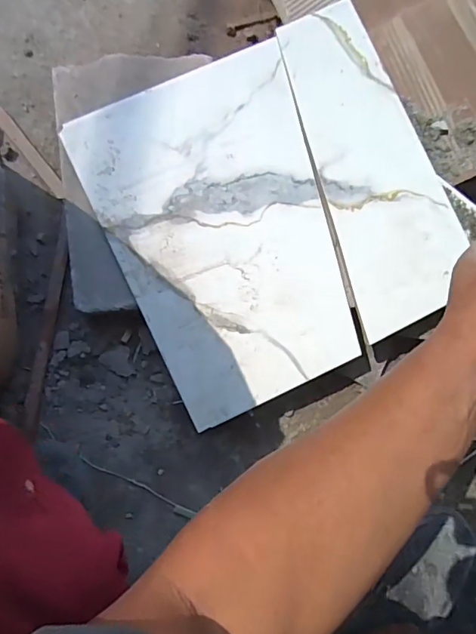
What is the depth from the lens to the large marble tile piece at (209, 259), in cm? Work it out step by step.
Edges: (162, 83), (289, 391)
Real size across the line of sight ~ 40.0 cm
Size in pixels = sqrt((289 - 162)**2 + (391 - 83)**2) = 333 px
Focal length ~ 490 px
Depth = focal length * real size / size in pixels = 490 * 40.0 / 333 = 58.9 cm
